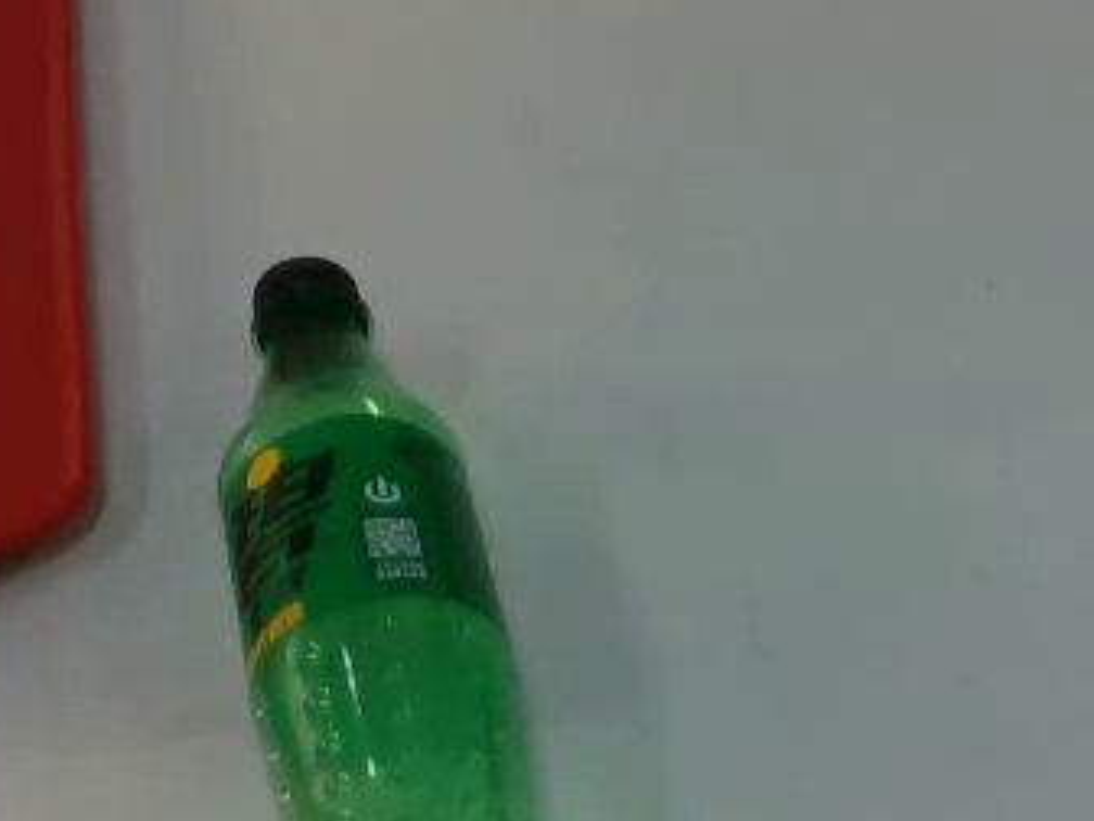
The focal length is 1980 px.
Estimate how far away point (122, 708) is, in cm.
49.9
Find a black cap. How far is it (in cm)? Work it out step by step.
Pixel: (304, 294)
Opposite edges: (257, 309), (359, 290)
Apparent size = sqrt((359 - 257)**2 + (309 - 290)**2) = 104 px
Real size ~ 2.7 cm
Depth = focal length * real size / apparent size = 1980 * 2.7 / 104 = 51.4 cm
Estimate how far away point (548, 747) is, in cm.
48.7
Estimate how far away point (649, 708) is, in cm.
49.5
